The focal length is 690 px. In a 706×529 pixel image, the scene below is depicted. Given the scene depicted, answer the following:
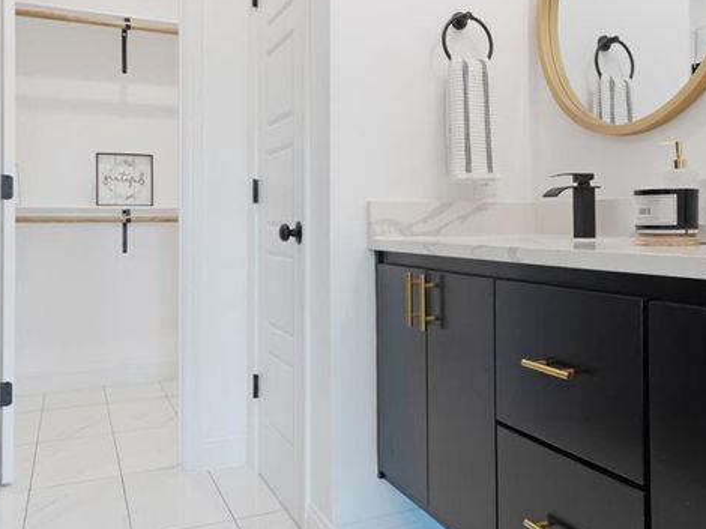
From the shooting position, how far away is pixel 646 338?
101 cm

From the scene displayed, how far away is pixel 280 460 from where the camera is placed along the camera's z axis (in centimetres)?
248

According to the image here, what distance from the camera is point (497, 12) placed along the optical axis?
80.3 inches

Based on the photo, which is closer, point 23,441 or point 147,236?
point 23,441

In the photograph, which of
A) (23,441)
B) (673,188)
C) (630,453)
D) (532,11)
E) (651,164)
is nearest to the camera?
(630,453)

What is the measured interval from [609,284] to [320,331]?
1.04 m

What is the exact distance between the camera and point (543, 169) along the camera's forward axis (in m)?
2.06

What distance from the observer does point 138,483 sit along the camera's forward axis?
8.97 ft

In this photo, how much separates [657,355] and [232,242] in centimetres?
211

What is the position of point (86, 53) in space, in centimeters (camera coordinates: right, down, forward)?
(-150, -121, 405)

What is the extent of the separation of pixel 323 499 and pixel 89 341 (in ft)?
8.51

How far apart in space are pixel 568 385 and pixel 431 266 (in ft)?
1.76

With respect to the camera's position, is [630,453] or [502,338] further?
[502,338]

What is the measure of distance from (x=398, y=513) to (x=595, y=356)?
1.07m

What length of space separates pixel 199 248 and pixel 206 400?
60cm

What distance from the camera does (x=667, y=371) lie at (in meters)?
0.97

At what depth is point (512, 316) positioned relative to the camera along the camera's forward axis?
52.7 inches

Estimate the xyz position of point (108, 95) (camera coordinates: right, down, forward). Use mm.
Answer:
(-1395, -985, 4120)

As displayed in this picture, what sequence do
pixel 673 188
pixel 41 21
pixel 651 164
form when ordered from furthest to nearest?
1. pixel 41 21
2. pixel 651 164
3. pixel 673 188

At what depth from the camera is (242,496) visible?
8.47 feet

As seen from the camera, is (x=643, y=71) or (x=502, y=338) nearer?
(x=502, y=338)

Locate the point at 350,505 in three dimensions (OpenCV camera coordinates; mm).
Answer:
(1, 658, 1955)

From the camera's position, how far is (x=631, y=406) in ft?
3.42
